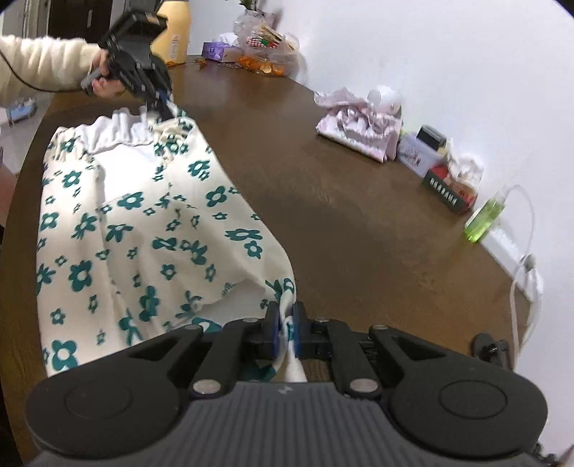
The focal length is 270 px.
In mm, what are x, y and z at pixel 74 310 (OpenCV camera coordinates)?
(-165, 50, 154)

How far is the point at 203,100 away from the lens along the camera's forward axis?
516 millimetres

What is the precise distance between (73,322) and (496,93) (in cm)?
72.7

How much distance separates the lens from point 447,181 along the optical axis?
1.523ft

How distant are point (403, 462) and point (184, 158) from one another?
14.04 inches

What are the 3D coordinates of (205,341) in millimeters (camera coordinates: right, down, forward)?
(-28, 32, 82)

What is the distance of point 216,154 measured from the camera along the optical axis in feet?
1.239

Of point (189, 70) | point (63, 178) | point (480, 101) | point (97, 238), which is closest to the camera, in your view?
point (97, 238)

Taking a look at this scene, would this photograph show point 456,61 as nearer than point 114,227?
No

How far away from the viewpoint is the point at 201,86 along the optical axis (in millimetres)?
579

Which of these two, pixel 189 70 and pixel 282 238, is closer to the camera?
pixel 282 238

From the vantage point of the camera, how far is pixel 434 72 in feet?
1.512

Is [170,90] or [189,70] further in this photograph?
[189,70]

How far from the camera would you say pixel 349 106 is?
472 mm

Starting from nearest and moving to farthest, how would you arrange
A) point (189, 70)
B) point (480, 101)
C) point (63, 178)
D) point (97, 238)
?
point (97, 238) < point (63, 178) < point (480, 101) < point (189, 70)

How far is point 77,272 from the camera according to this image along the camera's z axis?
18.1cm

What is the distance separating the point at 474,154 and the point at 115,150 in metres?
0.667

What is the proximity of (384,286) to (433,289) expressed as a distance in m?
0.079

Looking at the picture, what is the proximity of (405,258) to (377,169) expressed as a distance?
219mm

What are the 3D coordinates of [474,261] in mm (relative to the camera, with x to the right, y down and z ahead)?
(310, 26, 371)

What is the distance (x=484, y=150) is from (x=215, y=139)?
53.6cm

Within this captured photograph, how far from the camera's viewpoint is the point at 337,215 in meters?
0.348

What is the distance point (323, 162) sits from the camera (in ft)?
1.428
